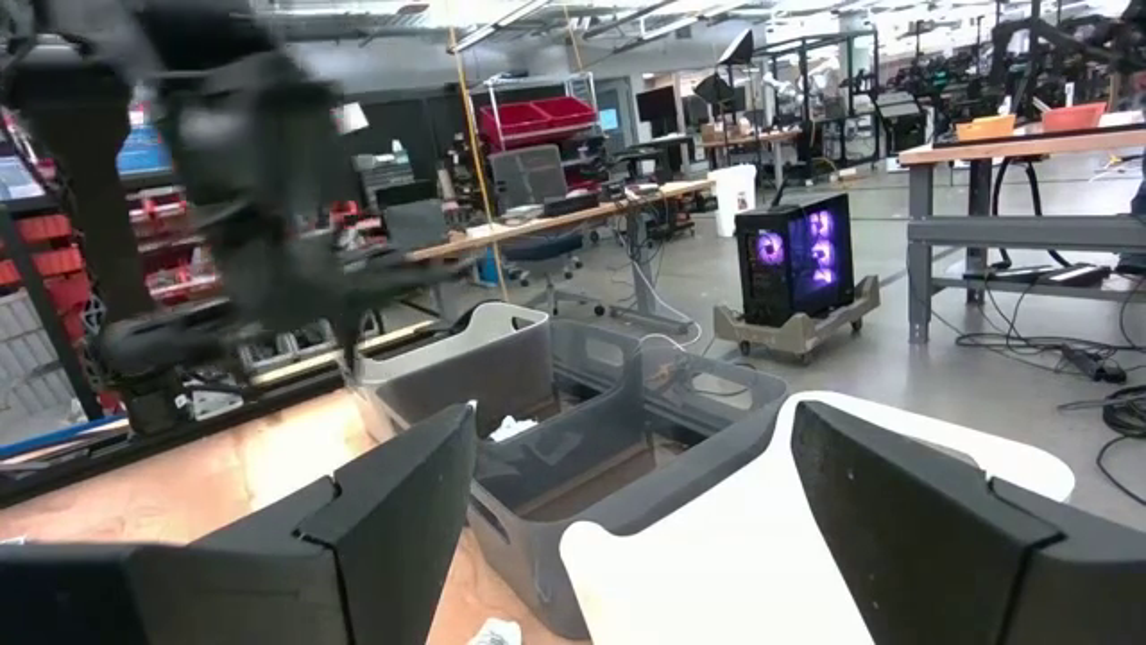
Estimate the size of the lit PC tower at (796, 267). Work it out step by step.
Physical span: about 43.0 cm
Endpoints: (790, 204), (801, 313)
Span in the image = sqrt((801 - 790)^2 + (313 - 204)^2) = 110 px
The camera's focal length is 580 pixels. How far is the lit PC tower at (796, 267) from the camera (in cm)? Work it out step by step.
Depth = focal length * physical span / span in the image = 580 * 43.0 / 110 = 226.7 cm
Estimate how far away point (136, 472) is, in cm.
59.9
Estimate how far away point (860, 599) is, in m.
0.09
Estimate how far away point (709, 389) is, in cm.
43.2
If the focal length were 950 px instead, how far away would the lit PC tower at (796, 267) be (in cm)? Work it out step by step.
Depth = focal length * physical span / span in the image = 950 * 43.0 / 110 = 371.4 cm
